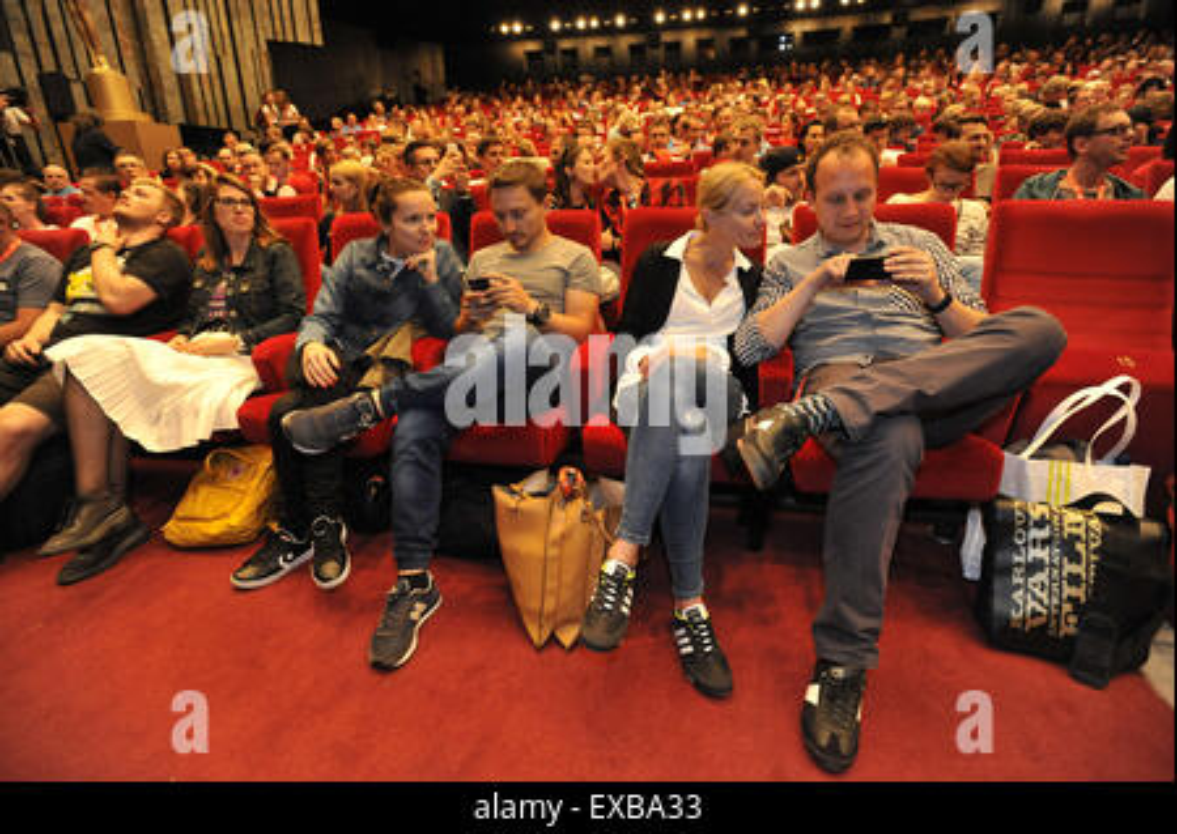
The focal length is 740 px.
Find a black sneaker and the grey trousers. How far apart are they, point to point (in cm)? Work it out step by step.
Black sneaker: pixel (833, 715), depth ~ 138.0 cm
Grey trousers: pixel (898, 453), depth ~ 144.6 cm
Offset across the image ~ 50.9 cm
Depth offset = 144.6 - 138.0 = 6.6 cm
Total distance = sqrt(offset across the image**2 + depth offset**2) = sqrt(50.9**2 + 6.6**2) = 51.3 cm
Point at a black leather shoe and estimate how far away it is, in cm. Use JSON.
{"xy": [330, 424], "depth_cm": 176.2}
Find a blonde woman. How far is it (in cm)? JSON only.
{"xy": [676, 414], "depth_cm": 157.2}
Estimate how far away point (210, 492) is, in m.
2.062
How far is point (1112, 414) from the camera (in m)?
1.605
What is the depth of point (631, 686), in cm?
152.4
